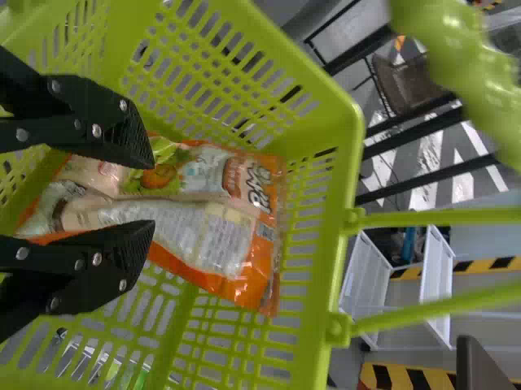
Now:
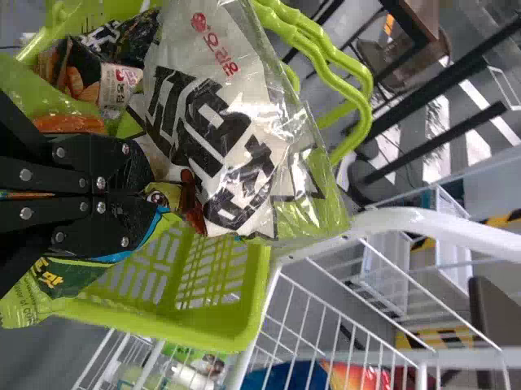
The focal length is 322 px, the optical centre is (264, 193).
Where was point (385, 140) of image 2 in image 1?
[380, 159]
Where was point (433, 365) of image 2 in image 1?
out of view
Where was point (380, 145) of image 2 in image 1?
[375, 164]
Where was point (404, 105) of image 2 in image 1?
[409, 132]
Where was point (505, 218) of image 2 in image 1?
[488, 265]
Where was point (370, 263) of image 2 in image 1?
[350, 289]
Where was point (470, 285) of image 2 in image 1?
[460, 346]
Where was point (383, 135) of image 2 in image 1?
[380, 155]
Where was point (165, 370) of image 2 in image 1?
out of view
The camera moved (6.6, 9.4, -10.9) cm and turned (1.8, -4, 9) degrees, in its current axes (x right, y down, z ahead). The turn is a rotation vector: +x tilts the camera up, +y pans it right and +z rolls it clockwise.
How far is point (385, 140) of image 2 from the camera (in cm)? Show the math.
Match in image 1: (380, 159)
Lens distortion: small
With the camera's turn undone = (380, 159) rotated by (-1.8, 4, -9) degrees = (399, 148)
Disparity in x = 399 - 385 = 14 px
Pixels from centre = 399 - 264 = 135 px
Depth = (focal length * move right - pixels from centre * move ahead) / disparity = (322 * 6.6 - 135 * (-10.9)) / 14 = (2125.2 - (-1471.5)) / 14 = 3596.7 / 14 = 256.9 cm
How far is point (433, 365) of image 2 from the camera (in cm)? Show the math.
Match in image 1: out of view, so can't triangulate
Estimated depth ~ 39.9 cm
